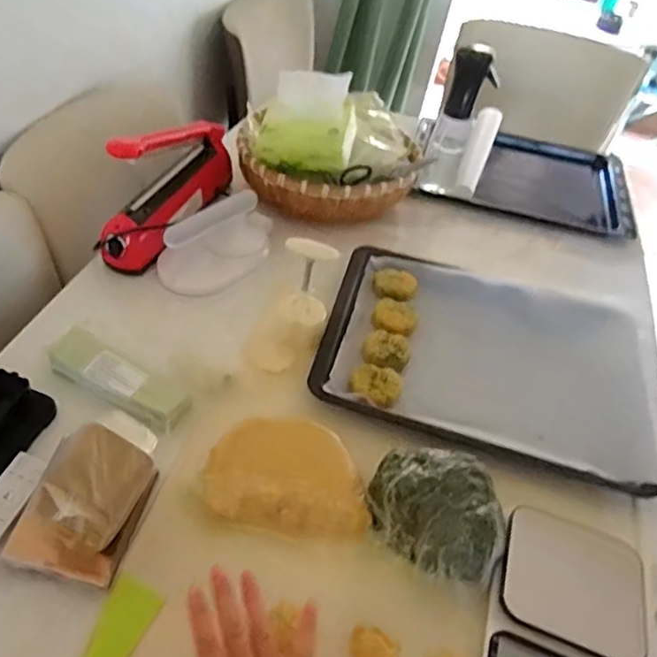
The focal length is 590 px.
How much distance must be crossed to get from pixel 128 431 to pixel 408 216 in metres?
0.70

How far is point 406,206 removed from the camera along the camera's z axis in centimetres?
109.6

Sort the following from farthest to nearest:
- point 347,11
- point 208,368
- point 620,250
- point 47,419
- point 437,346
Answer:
1. point 347,11
2. point 620,250
3. point 437,346
4. point 208,368
5. point 47,419

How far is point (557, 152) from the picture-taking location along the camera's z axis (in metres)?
1.29

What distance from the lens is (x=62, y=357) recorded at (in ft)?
2.20

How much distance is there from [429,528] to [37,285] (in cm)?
57.0

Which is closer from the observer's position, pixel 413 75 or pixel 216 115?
pixel 216 115

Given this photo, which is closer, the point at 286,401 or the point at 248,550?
the point at 248,550

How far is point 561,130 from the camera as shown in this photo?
159.6cm

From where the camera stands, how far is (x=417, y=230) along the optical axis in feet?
3.50

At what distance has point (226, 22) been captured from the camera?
1398mm

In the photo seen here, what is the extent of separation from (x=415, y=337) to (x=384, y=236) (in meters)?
0.27

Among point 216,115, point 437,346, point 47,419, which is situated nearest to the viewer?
point 47,419

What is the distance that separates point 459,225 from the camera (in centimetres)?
108.3

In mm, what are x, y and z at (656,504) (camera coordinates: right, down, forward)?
(341, 187, 678)

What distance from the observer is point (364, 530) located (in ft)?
1.94

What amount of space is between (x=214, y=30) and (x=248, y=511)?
1.24 meters

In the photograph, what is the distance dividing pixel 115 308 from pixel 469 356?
1.585 feet

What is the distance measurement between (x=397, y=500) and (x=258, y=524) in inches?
5.50

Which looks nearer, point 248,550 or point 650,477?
point 248,550

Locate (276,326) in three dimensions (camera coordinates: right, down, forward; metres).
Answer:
(-0.070, -0.002, 0.741)

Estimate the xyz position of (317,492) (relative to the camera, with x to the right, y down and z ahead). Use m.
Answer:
(-0.014, 0.165, 0.593)

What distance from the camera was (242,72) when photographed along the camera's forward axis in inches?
54.99
